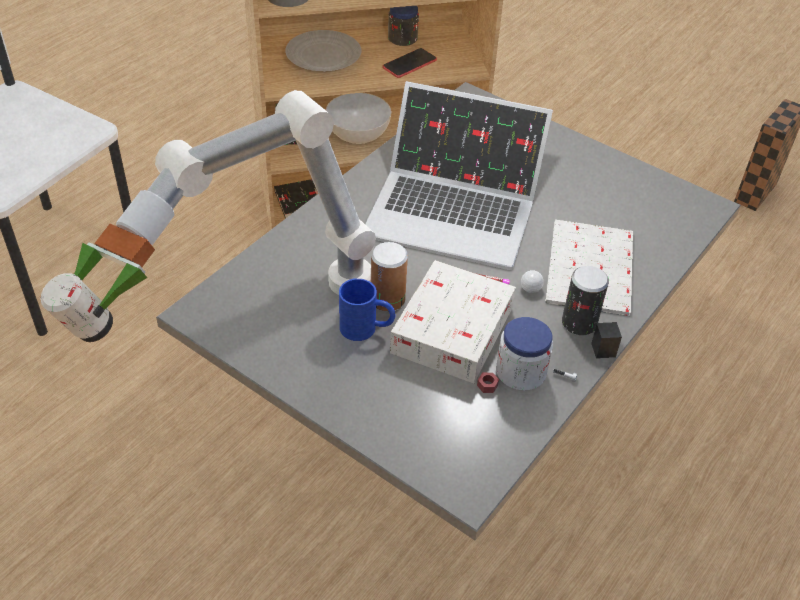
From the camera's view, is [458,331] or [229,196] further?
[229,196]

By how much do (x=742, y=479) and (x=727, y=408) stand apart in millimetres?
224

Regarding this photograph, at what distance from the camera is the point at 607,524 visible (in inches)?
91.79

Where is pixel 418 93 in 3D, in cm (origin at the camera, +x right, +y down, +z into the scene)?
(3.9, -43.0, 201.6)

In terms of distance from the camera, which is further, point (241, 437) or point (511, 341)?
point (241, 437)

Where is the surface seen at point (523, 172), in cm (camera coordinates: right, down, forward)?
(25.6, -26.4, 200.5)

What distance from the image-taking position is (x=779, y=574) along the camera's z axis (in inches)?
88.78

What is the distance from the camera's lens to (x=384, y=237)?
1923 millimetres

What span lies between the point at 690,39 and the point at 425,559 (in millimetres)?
2568

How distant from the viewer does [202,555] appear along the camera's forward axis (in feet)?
7.343

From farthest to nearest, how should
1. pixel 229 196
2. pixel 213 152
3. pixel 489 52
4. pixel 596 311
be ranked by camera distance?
pixel 229 196
pixel 489 52
pixel 596 311
pixel 213 152

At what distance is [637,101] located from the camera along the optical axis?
11.702 feet

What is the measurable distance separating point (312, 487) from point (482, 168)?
903 millimetres

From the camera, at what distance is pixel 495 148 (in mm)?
2007

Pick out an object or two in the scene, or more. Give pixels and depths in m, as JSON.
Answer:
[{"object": "nut", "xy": [489, 378], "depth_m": 1.688}, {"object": "can", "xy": [389, 274], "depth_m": 1.725}]

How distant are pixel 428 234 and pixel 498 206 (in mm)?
172

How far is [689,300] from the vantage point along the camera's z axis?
286.4cm

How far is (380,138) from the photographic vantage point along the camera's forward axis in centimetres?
292.5
